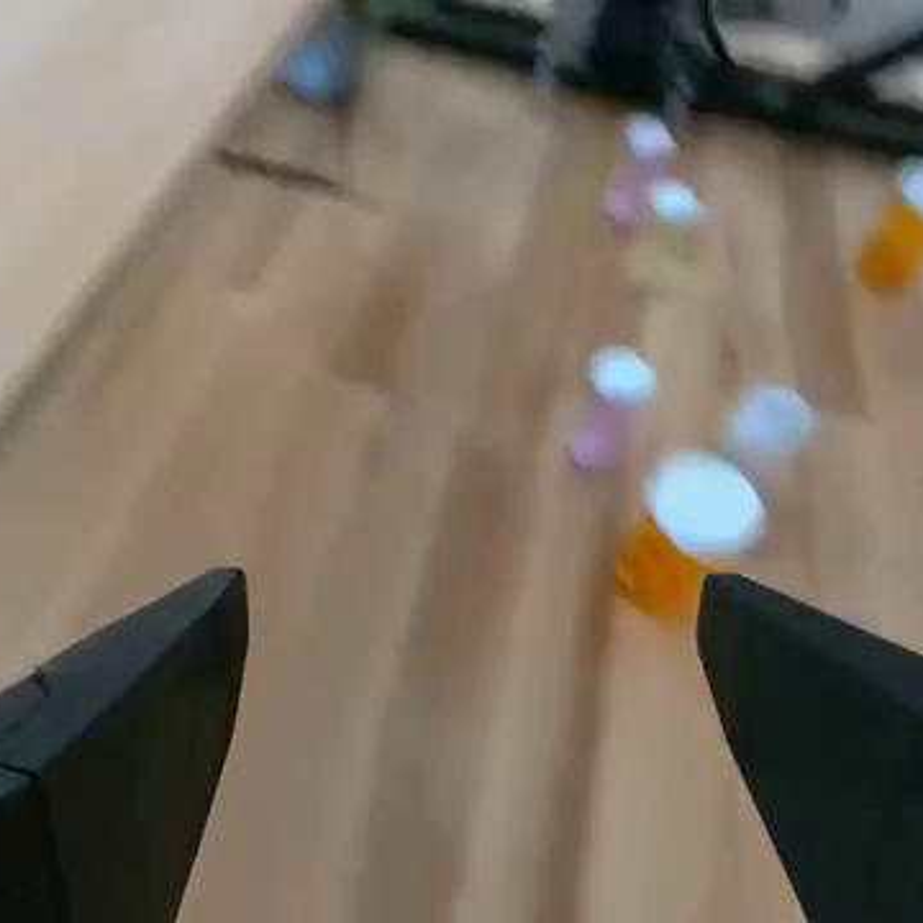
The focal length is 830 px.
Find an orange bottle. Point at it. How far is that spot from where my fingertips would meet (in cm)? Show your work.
Where the fingertips would meet: at (492, 614), depth ≈ 11.0 cm
Orange bottle: at (690, 537), depth ≈ 31.9 cm
Ahead = object depth - fingertip depth = 31.9 - 11.0 = 20.9 cm
Right of the fingertips ≈ 9.6 cm
Down from the fingertips ≈ 0.7 cm
Distance = sqrt(ahead^2 + right^2 + down^2) = sqrt(20.9^2 + 9.6^2 + 0.7^2) = 23.0 cm
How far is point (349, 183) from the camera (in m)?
0.54
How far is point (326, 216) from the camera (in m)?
0.52
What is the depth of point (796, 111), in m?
0.64
